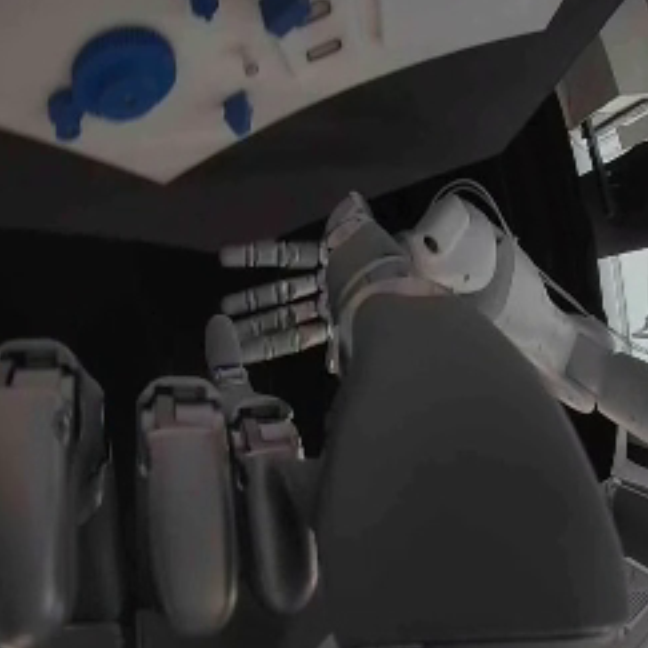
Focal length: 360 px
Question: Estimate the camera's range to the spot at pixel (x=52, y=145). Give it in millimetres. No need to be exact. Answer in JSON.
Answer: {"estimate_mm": 199}

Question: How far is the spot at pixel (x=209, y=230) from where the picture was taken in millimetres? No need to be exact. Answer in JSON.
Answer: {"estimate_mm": 521}

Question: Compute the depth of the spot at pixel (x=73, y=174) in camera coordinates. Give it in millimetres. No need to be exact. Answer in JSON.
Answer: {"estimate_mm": 242}

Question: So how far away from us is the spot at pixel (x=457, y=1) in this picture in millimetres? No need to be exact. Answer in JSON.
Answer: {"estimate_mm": 199}

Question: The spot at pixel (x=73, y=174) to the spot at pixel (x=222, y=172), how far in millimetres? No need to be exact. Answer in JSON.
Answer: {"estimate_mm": 157}

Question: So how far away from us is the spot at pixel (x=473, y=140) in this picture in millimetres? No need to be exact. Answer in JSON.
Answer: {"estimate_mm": 517}

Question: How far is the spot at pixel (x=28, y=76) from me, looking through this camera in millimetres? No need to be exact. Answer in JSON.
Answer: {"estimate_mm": 135}

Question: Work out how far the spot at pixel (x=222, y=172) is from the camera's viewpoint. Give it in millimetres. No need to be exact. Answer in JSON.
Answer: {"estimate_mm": 362}

